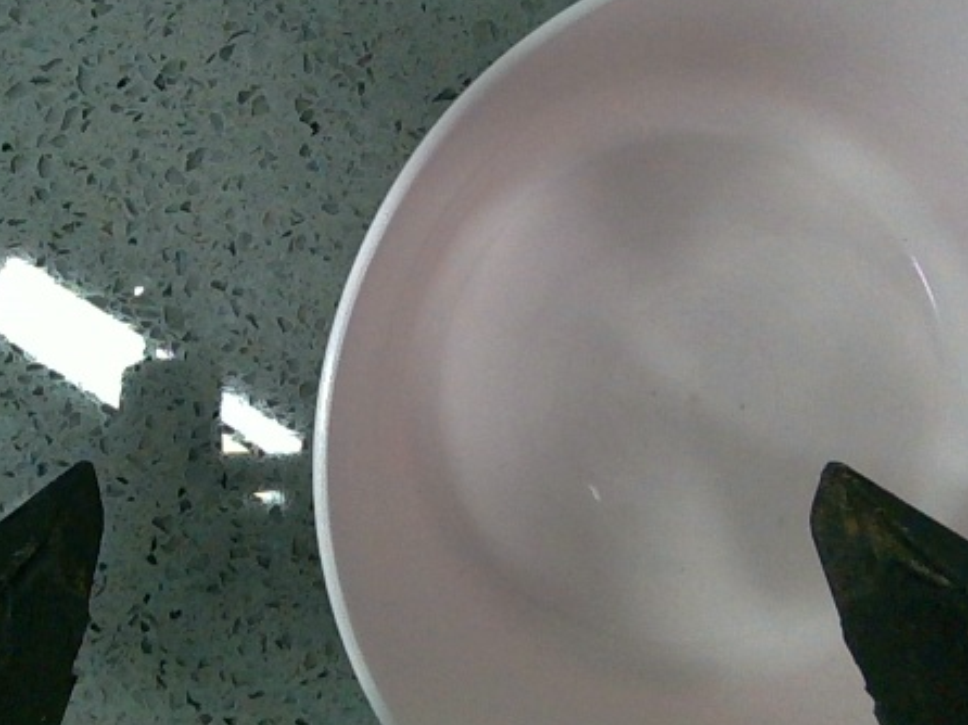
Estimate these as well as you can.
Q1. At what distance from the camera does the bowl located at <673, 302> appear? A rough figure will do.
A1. The distance between the camera and the bowl located at <673, 302> comes out to 5 inches.

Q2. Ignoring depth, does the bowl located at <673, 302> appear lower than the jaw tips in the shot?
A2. Nope.

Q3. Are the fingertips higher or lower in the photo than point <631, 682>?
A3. The fingertips are higher in the photo.

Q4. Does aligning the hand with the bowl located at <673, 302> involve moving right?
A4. yep

